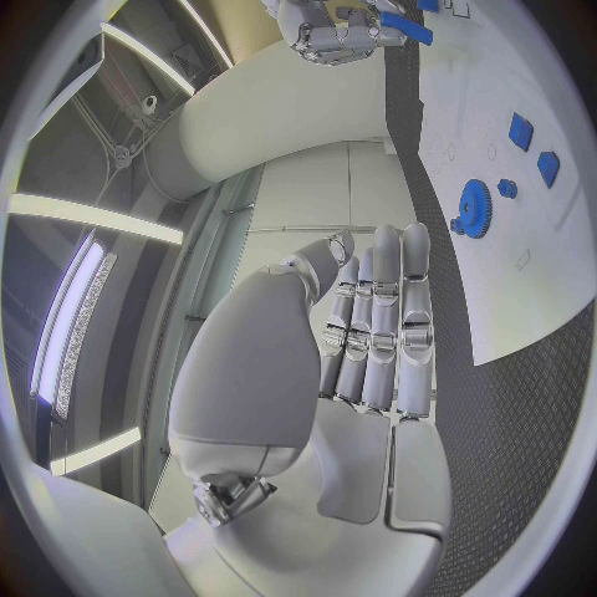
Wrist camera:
Please compute the straight-line distance between the spot at 162,342 and the spot at 358,209. Answer in cm.
Answer:
208.9 cm
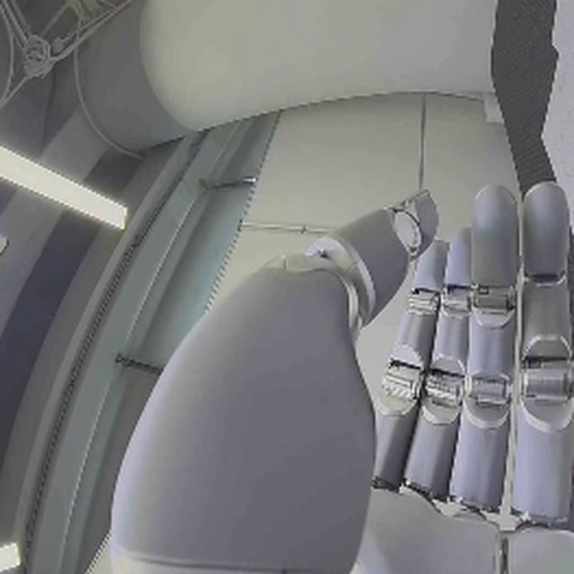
Please compute the straight-line distance between the spot at 199,258 and the spot at 149,343. Answer in cm.
Answer:
49.6 cm
